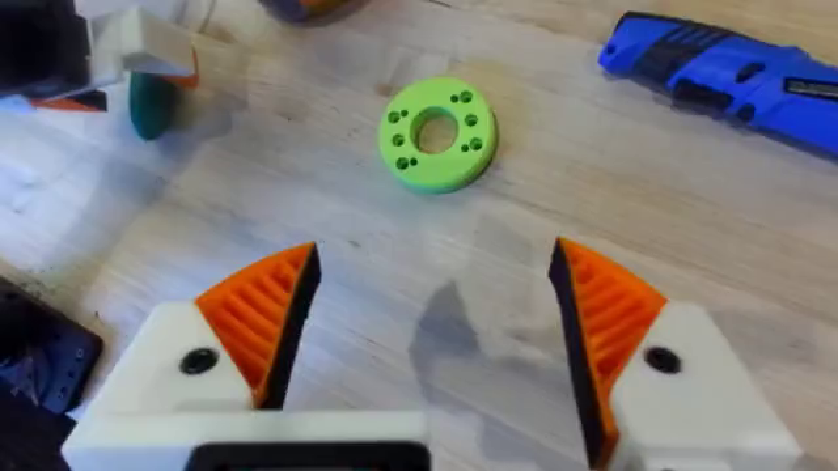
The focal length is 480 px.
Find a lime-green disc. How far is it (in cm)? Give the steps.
Pixel: (440, 172)
Endpoints: (380, 134), (496, 134)
Span in pixels = 496 - 380 = 116 px
Real span ≈ 8.9 cm
Distance from the camera = focal length * real span / span in pixels = 480 * 8.9 / 116 = 36.8 cm
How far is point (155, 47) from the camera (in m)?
0.334
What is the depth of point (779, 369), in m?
0.304
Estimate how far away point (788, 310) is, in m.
0.307
